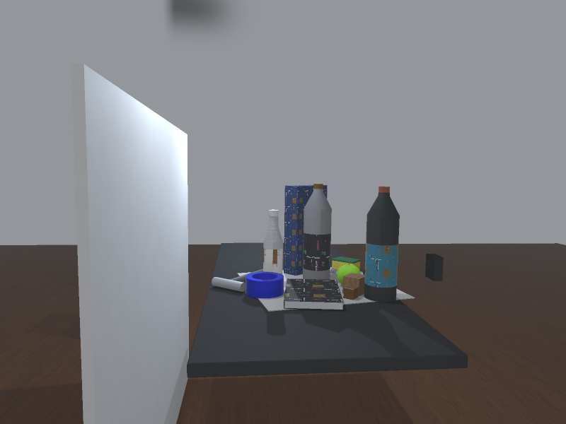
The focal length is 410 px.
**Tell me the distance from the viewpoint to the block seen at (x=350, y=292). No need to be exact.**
The block seen at (x=350, y=292) sits about 45 in away.

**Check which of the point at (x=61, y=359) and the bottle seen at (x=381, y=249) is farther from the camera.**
the point at (x=61, y=359)

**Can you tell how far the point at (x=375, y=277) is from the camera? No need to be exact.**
Somewhere near 44 in.

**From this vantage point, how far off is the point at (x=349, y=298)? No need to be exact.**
Looks like 45 in.

